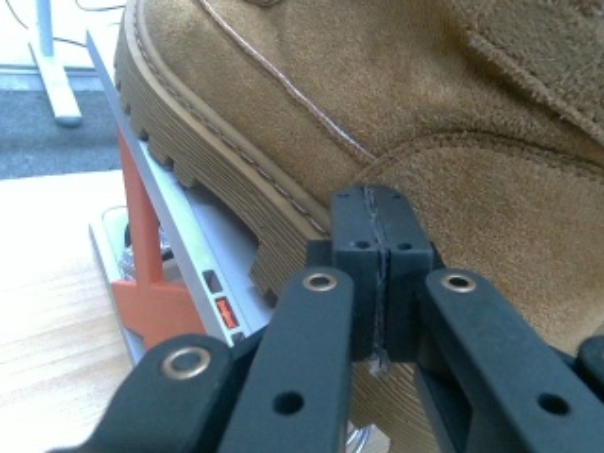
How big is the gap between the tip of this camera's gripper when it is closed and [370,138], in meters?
0.030

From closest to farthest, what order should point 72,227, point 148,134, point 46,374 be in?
point 148,134 < point 46,374 < point 72,227

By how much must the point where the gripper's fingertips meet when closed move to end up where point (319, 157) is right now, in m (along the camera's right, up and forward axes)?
(-0.008, 0.018, 0.029)

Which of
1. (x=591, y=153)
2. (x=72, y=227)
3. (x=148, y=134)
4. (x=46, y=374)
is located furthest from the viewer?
(x=72, y=227)

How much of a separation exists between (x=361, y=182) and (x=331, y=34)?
47 mm

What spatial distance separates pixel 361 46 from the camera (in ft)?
0.405

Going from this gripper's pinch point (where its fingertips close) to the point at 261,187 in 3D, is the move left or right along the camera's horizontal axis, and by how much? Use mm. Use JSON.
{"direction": "left", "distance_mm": 28}

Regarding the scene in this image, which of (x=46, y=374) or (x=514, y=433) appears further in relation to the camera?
(x=46, y=374)

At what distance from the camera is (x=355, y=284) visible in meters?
0.085

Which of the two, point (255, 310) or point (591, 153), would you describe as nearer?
point (591, 153)

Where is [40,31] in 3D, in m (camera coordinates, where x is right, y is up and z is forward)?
(-0.840, 0.632, 1.397)

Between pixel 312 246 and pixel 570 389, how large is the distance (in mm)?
61

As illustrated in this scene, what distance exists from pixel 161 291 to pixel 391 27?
0.500 feet

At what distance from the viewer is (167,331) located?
0.208 metres

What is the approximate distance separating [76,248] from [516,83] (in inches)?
13.02

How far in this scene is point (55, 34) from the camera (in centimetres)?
158.8

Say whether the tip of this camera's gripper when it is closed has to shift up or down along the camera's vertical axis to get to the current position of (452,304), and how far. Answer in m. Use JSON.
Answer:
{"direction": "down", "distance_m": 0.018}

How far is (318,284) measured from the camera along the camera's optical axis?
0.077 meters

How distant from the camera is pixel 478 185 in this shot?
0.362ft

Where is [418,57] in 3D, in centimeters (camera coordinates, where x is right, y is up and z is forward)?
(3.3, 4.8, 11.4)

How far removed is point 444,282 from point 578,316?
0.070 m

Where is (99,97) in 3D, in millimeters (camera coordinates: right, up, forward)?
(-685, 440, 1453)

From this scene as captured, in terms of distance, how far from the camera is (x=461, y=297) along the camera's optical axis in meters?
0.070

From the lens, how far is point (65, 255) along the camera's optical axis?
325mm

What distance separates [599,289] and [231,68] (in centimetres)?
13.8

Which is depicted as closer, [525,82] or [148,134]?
[525,82]

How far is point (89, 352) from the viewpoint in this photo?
0.284 metres
